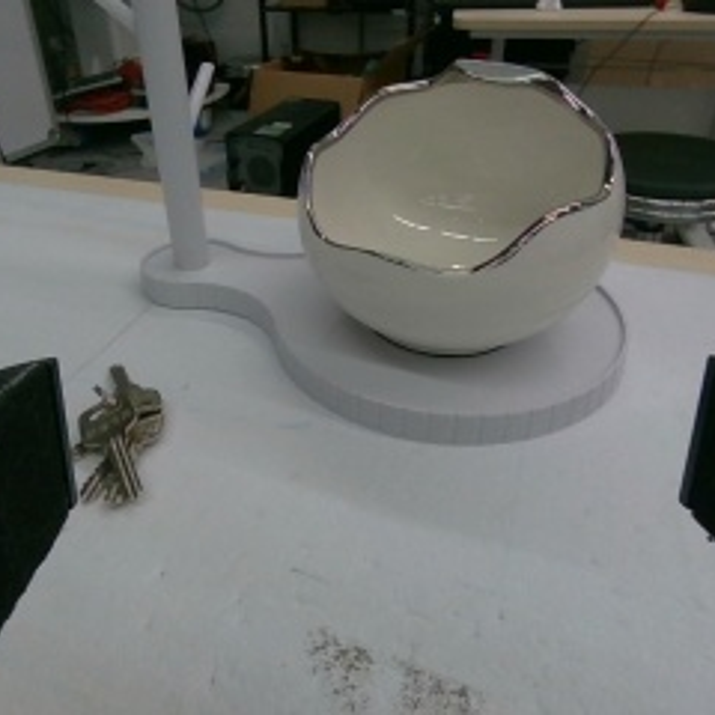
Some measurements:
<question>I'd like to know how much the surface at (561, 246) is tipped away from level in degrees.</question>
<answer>87°</answer>
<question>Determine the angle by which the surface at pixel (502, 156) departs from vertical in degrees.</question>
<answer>15°</answer>
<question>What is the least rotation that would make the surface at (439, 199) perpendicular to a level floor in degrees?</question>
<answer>13°</answer>
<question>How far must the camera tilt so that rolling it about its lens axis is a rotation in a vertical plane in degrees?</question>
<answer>35°</answer>
